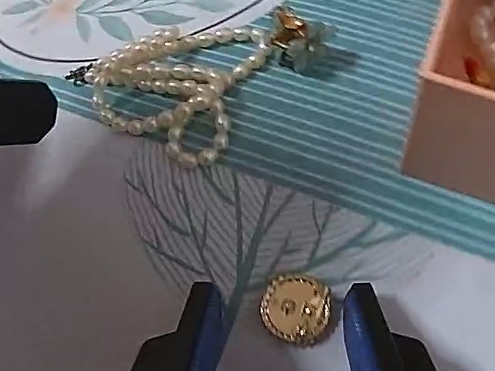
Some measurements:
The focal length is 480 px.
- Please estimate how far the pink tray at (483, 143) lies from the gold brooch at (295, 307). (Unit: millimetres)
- 65 millimetres
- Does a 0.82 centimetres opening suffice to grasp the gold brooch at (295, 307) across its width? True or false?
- false
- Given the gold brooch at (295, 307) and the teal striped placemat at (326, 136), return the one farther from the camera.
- the teal striped placemat
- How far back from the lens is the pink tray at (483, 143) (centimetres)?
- 11.2 centimetres
